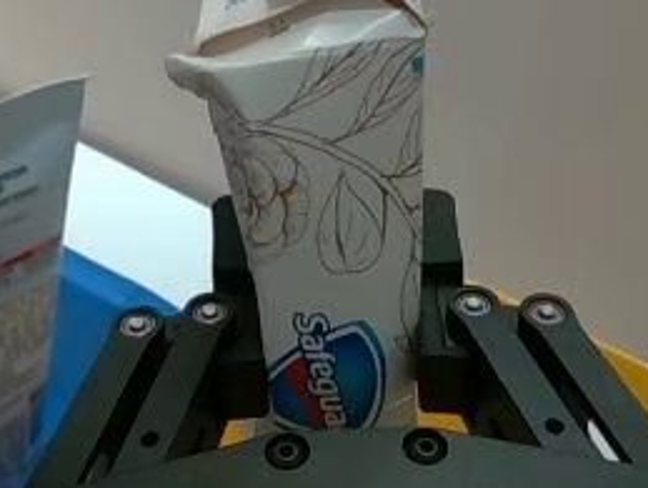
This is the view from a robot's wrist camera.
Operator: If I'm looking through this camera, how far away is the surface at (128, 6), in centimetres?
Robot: 49.6 cm
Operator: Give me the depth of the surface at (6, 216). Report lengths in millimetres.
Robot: 261 mm
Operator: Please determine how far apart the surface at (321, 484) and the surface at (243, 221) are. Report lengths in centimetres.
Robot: 4.3 cm
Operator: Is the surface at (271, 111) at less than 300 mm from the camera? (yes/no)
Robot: yes
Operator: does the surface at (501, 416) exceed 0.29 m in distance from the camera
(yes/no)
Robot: no
